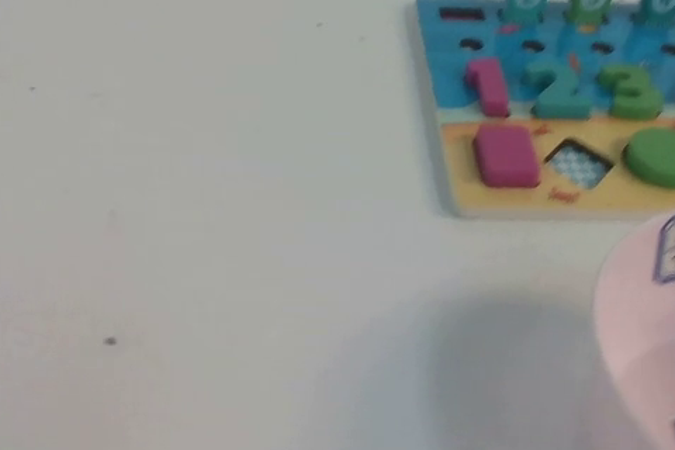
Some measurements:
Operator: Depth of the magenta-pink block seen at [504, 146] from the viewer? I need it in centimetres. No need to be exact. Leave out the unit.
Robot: 37
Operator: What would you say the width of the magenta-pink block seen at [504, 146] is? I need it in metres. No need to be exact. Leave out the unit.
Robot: 0.03
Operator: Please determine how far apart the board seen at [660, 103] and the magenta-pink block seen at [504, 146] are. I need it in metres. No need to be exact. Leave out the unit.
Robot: 0.09
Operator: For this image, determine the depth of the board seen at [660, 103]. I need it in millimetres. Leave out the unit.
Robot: 409
